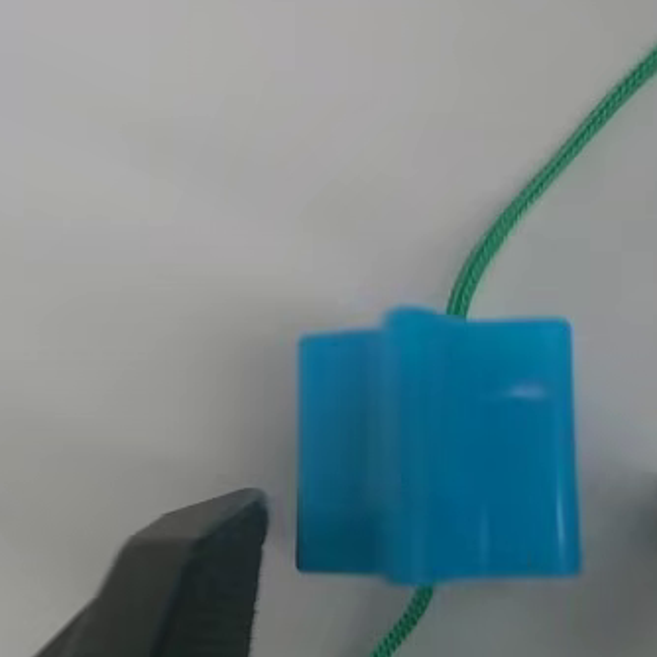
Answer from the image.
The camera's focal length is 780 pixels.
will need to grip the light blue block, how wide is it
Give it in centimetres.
~3.3cm
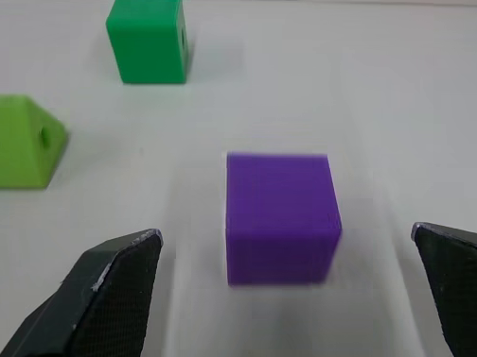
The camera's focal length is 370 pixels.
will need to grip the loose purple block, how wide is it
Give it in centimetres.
~2.8cm
